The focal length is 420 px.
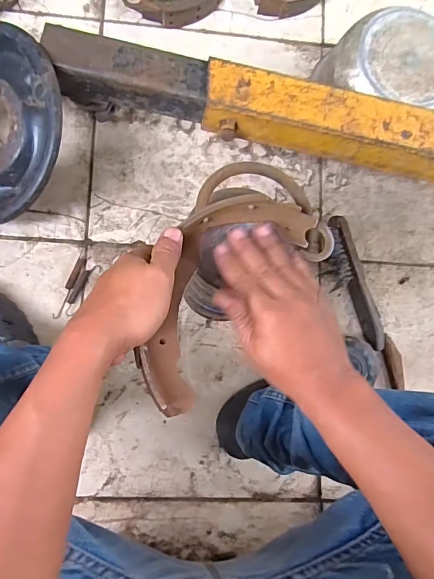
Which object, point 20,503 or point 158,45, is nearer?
point 20,503

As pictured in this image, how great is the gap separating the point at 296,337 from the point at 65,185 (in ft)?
1.717

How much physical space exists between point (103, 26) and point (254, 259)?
613 millimetres

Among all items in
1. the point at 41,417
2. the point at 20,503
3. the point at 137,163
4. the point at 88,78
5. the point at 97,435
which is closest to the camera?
the point at 20,503

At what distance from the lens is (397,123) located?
2.027 feet

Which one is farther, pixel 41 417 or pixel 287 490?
pixel 287 490

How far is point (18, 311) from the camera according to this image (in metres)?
0.634

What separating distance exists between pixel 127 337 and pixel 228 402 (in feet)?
1.349

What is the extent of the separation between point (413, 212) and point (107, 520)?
0.738m

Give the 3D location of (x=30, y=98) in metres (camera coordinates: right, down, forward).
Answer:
(-0.257, -0.263, 0.573)

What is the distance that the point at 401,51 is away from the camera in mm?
685

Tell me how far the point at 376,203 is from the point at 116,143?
47.2 centimetres

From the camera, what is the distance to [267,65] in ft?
2.585

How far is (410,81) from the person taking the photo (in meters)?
0.680

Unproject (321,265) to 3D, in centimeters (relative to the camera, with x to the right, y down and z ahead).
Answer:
(17.9, -4.1, 75.2)

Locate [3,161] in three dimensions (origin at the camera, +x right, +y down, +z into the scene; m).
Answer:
(-0.311, -0.185, 0.598)

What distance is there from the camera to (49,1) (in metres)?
0.731

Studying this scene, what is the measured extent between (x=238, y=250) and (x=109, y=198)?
0.402 meters

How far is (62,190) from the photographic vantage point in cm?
69.6

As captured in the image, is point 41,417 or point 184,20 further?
point 184,20

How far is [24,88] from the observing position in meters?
0.573

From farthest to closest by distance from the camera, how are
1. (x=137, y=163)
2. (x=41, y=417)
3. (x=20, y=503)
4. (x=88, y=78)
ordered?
(x=137, y=163)
(x=88, y=78)
(x=41, y=417)
(x=20, y=503)

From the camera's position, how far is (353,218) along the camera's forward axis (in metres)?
0.772
